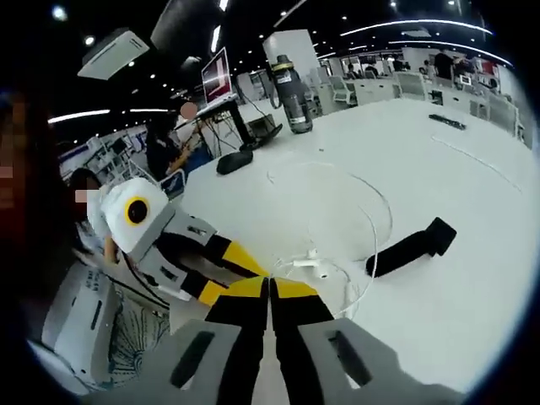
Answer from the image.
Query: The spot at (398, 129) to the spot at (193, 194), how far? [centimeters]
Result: 54.5 cm.
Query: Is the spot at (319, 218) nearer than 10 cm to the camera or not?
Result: No.
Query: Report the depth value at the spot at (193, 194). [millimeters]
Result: 393 mm.
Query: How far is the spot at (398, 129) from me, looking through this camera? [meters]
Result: 0.346 m.
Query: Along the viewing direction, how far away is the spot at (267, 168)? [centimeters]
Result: 37.4 cm.
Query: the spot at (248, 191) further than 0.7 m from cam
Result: No.
